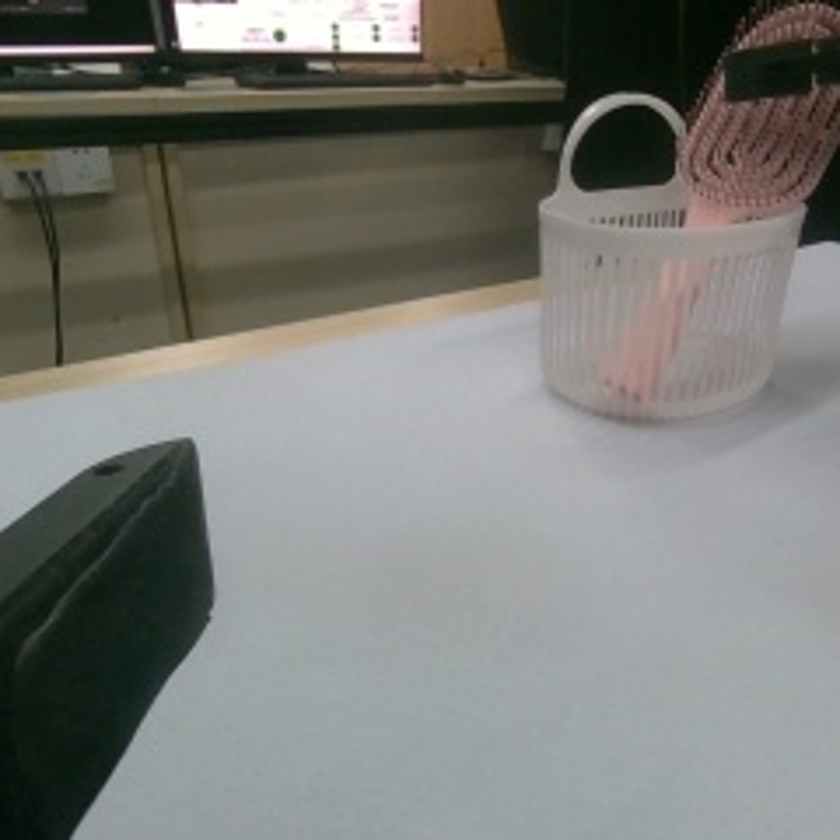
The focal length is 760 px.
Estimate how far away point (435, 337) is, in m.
0.454
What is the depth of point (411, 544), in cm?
27.5
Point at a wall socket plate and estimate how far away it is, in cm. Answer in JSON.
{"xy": [71, 166], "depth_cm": 124.8}
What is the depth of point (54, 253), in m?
1.295
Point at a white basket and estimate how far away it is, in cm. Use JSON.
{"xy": [638, 271], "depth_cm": 32.7}
